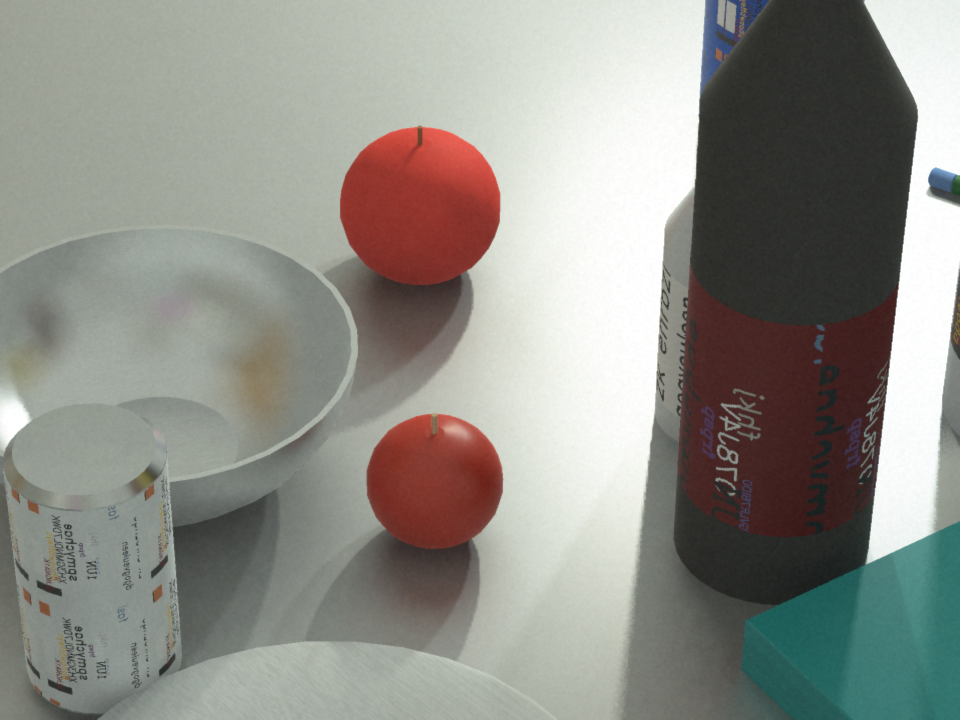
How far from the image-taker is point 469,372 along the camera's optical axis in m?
1.459

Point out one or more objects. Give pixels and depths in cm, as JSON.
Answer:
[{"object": "can", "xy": [93, 555], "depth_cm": 121.4}]

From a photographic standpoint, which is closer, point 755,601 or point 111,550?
point 111,550

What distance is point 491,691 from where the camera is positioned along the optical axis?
1.267 metres

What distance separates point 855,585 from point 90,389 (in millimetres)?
382

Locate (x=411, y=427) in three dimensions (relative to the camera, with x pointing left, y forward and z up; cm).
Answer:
(3.0, 133.9, -3.0)

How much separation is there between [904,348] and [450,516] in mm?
277

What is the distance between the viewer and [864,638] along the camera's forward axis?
1.271 metres

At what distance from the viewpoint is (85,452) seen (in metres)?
1.220

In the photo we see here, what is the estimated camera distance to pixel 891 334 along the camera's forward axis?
1274 millimetres

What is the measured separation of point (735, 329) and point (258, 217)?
1.265 feet

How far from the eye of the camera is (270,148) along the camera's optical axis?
1.609 meters

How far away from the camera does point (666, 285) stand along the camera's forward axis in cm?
137.8

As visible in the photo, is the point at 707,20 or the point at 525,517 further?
the point at 707,20

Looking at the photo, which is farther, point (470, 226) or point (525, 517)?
point (470, 226)

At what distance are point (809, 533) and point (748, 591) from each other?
1.67 inches

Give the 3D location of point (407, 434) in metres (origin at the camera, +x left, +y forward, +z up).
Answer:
(0.032, 1.336, -0.033)

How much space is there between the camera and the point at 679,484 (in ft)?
4.387
